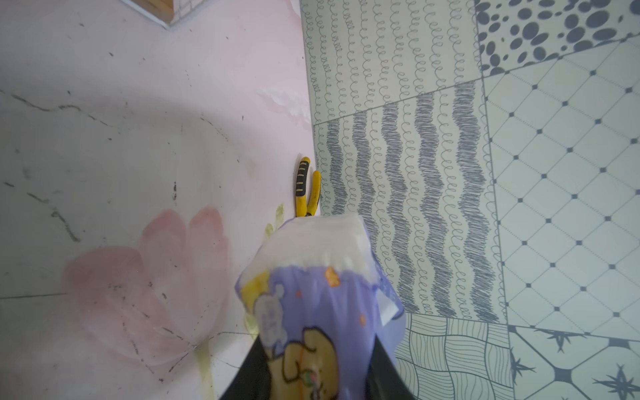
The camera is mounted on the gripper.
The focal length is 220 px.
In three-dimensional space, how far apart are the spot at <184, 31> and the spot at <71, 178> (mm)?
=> ~136mm
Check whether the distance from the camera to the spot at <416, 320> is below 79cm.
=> Yes
